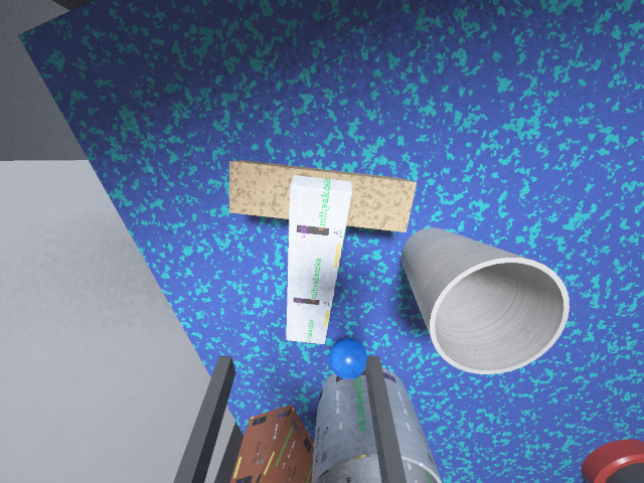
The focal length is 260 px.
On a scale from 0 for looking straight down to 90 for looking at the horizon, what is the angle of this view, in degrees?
18
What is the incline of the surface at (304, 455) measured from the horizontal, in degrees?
70
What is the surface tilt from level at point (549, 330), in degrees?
83
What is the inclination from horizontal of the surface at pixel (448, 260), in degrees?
84
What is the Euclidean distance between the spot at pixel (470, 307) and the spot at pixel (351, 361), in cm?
11.9
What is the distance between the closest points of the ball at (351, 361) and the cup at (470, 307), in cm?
8.3
